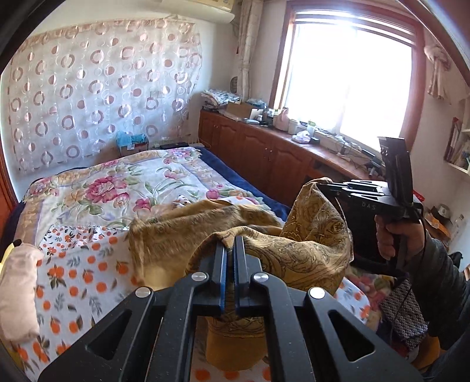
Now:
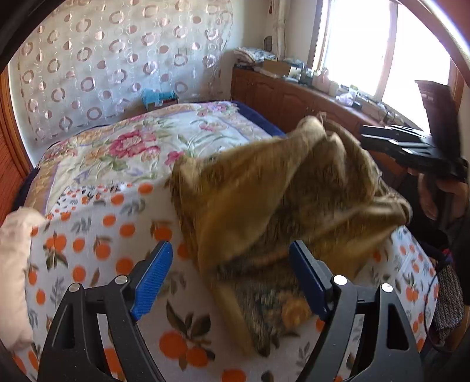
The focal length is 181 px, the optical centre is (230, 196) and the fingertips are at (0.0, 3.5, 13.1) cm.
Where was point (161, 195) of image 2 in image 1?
[122, 245]
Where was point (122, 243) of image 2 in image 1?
[100, 274]
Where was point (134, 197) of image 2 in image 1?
[106, 245]
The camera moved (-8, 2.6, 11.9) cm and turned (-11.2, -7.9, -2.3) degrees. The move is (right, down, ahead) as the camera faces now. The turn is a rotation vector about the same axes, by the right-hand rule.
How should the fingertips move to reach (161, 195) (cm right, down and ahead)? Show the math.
Same point in image 1: (122, 245)
Lens distortion: too large to triangulate
Estimated depth ≈ 21.1 cm
Right of the camera ≈ -8.6 cm
Down from the camera ≈ -0.1 cm
Offset = (right, down, depth) - fingertips = (-8.6, -0.1, 21.1) - (0.0, 3.5, 13.1) = (-8.6, -3.6, 8.0) cm
Between the fingers? no
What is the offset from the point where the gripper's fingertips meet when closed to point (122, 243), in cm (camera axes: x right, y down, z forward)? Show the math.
Same point in image 1: (100, 274)
Lens distortion: too large to triangulate
Estimated depth ≈ 15.8 cm
Right of the camera ≈ -11.2 cm
Down from the camera ≈ 4.9 cm
Offset = (right, down, depth) - fingertips = (-11.2, 4.9, 15.8) - (0.0, 3.5, 13.1) = (-11.2, 1.4, 2.7) cm
Between the fingers? no
